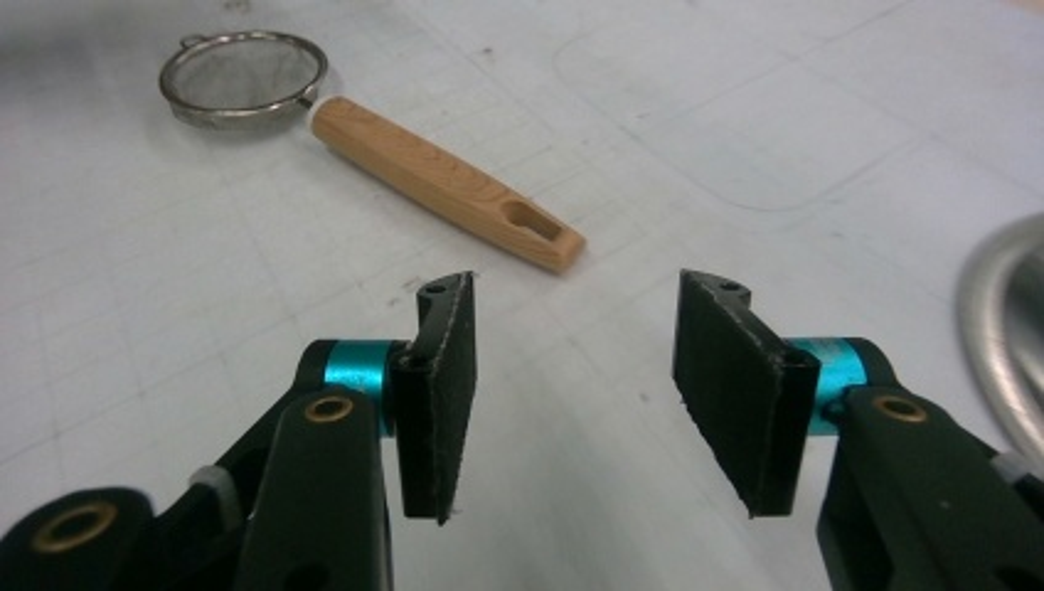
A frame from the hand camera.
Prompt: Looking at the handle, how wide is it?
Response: 0.8 in

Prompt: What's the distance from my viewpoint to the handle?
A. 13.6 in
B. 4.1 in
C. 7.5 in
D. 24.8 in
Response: C.

